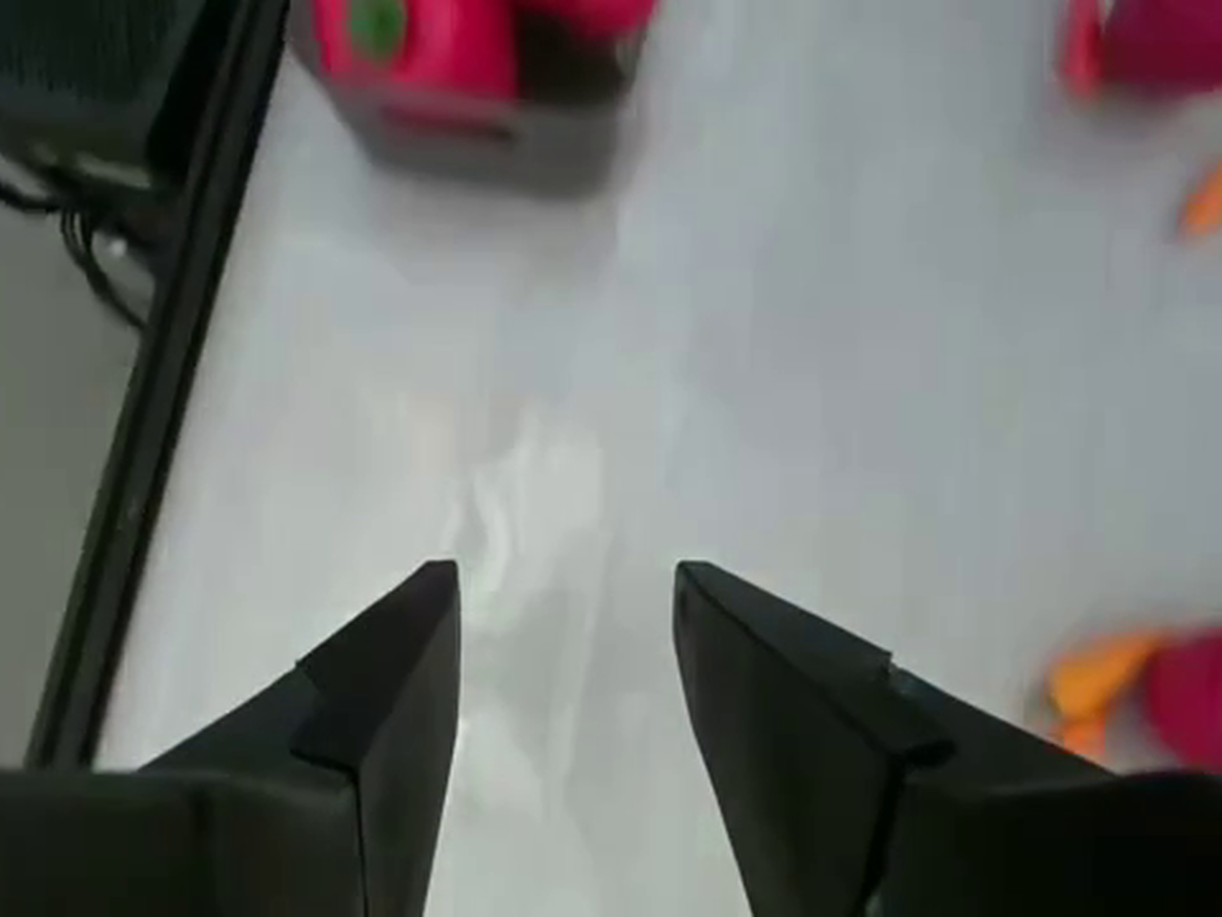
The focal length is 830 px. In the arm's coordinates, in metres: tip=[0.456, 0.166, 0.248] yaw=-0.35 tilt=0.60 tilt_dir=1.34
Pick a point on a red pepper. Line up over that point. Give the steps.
Red pepper: at (434, 47)
Where the gripper would land: (576, 654)
Error right in the picture: about -0.049 m
Error up in the picture: about 0.224 m
Picture right, in the arm's axes = (cos(yaw), sin(yaw)) = (cos(-0.35), sin(-0.35)) = (0.939, -0.343)
Picture up, in the arm's axes = (-sin(yaw), cos(yaw)) = (0.343, 0.939)
Move = error right * picture right + error up * picture up = -0.049 * (0.939, -0.343) + 0.224 * (0.343, 0.939) = (0.031, 0.227) m
Target = tip + move = (0.456, 0.166) + (0.031, 0.227) = (0.487, 0.393) m
Length of the move = sqrt(0.031^2 + 0.227^2) = 0.229 m
Lined up already (within 0.02 m)? 0.229 >= 0.02, so no
